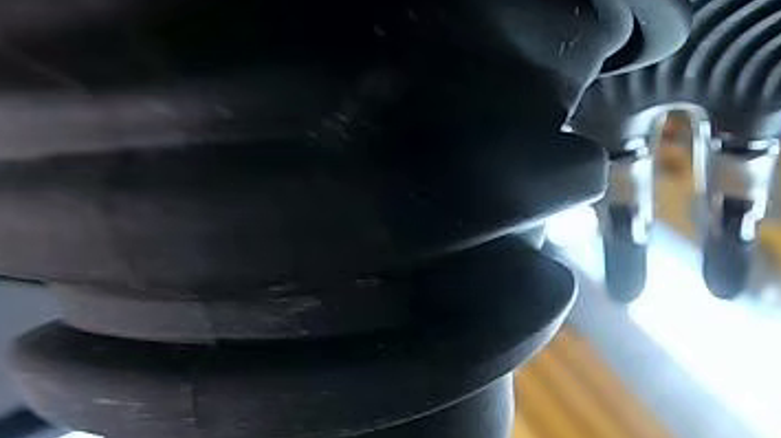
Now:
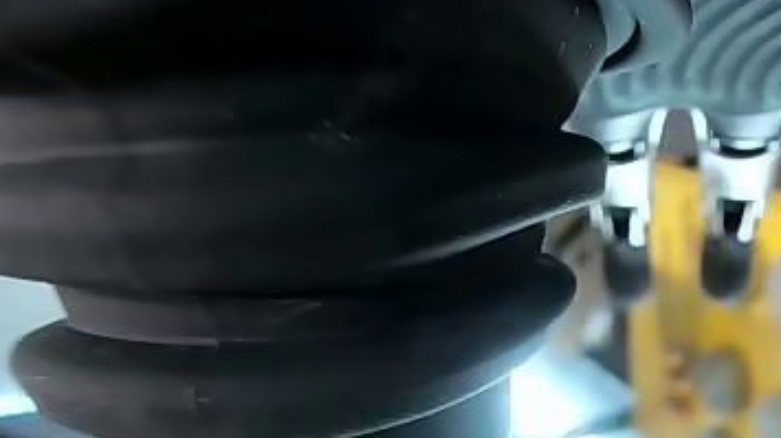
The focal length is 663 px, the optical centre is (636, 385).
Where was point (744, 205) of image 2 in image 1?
on the gripper
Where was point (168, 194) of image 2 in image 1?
on the gripper
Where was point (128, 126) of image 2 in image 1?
on the gripper
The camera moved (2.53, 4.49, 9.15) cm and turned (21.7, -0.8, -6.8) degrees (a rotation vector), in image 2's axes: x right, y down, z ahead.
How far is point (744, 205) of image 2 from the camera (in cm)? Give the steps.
In image 1: it moves with the camera, so can't triangulate
Estimated depth ≈ 18.7 cm
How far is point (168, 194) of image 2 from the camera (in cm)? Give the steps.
In image 1: it moves with the camera, so can't triangulate
Estimated depth ≈ 5.0 cm
